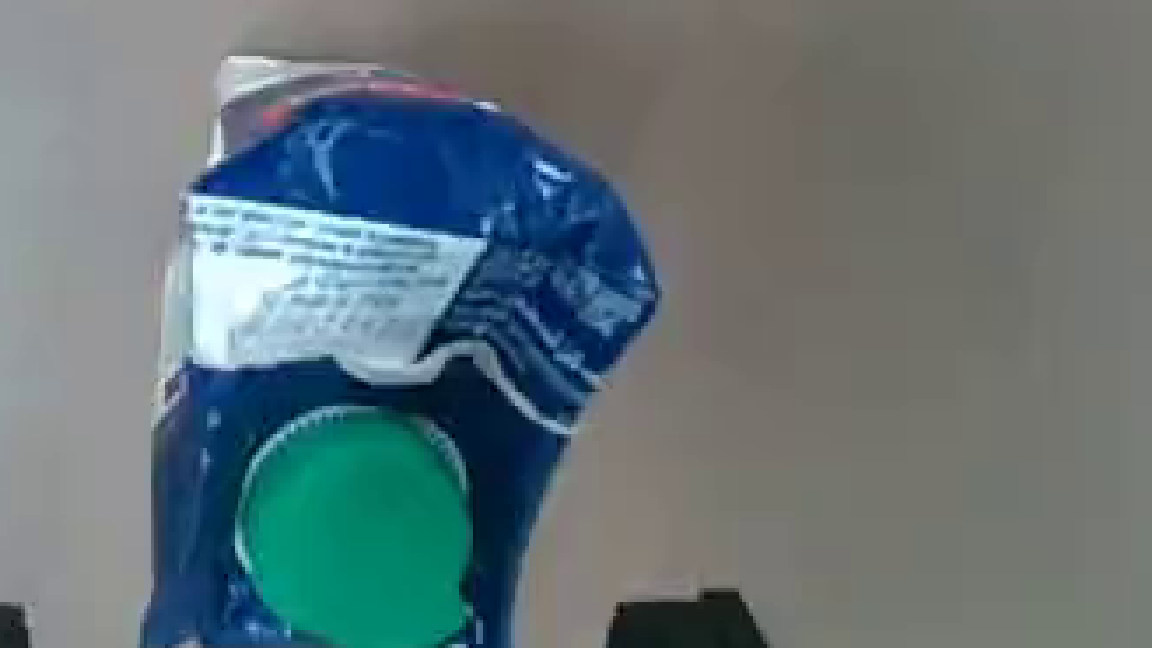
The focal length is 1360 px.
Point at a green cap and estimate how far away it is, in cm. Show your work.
Pixel: (351, 506)
Edge pixels: (236, 537), (470, 537)
Apparent size = 470 - 236 = 234 px
Real size: about 3.3 cm
Depth = focal length * real size / apparent size = 1360 * 3.3 / 234 = 19.2 cm
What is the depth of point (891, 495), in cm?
39.6
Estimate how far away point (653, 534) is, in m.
0.391
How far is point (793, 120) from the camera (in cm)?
37.7
